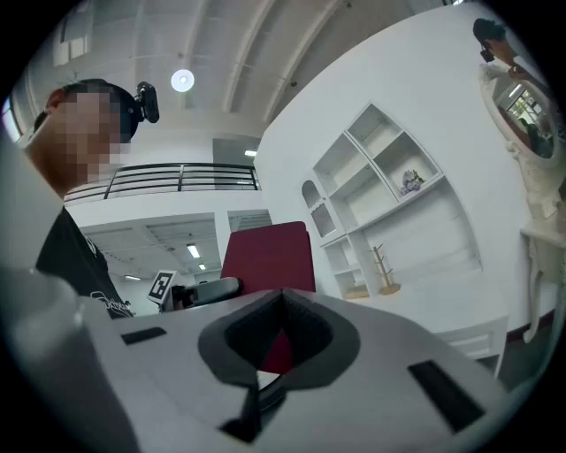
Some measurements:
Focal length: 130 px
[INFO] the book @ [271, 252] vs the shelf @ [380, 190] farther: The shelf.
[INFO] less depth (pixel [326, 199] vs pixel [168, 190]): Pixel [326, 199].
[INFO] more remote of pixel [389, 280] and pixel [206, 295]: Pixel [389, 280].
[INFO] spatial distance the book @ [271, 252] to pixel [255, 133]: 455.1 centimetres.
